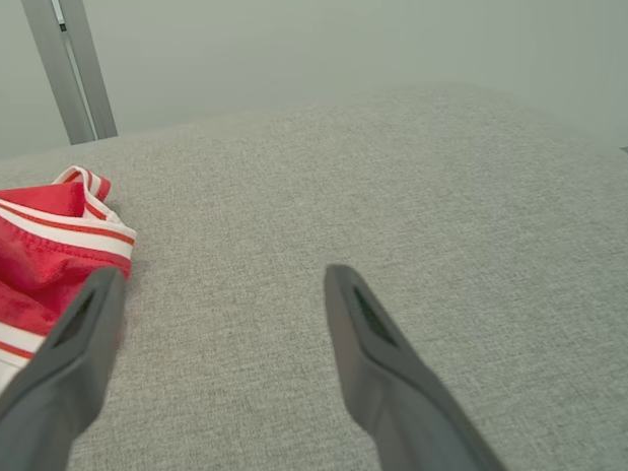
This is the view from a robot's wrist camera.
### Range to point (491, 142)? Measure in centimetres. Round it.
39

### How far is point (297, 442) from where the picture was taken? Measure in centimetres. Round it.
19

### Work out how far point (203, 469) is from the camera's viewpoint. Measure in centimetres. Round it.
18

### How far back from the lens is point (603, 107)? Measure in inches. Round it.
37

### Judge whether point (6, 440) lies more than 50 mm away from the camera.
yes

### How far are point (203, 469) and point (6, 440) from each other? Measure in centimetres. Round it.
13

